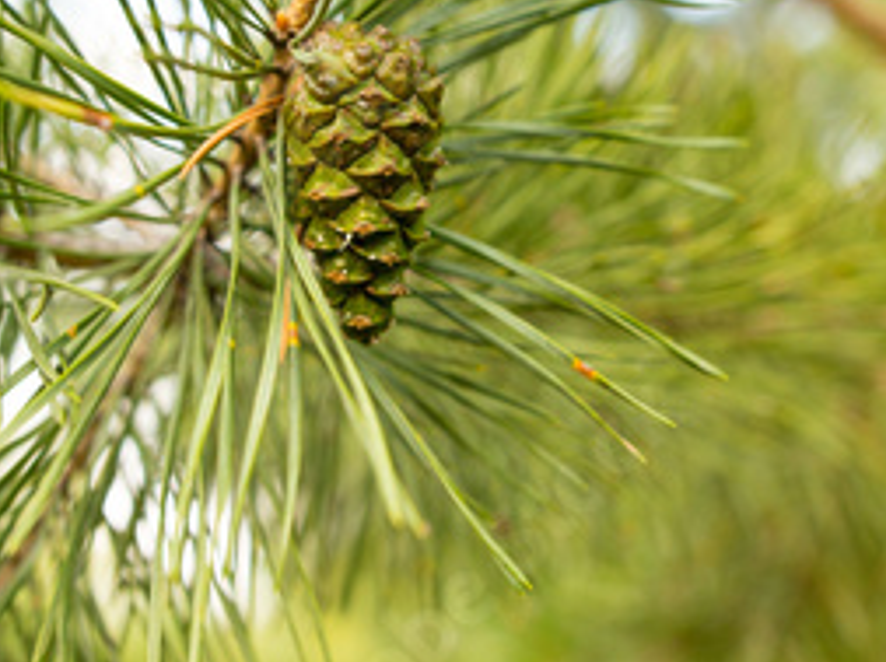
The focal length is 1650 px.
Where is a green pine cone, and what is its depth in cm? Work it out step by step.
Pixel: (362, 162)
Edge pixels: (358, 26), (365, 341)
Apparent size = √((365 − 358)² + (341 − 26)²) = 315 px
Actual size ≈ 4.0 cm
Depth = focal length × actual size ÷ apparent size = 1650 × 4.0 ÷ 315 = 21.0 cm
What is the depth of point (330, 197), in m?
0.21
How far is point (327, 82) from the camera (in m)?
0.21
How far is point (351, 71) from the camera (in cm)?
20.9
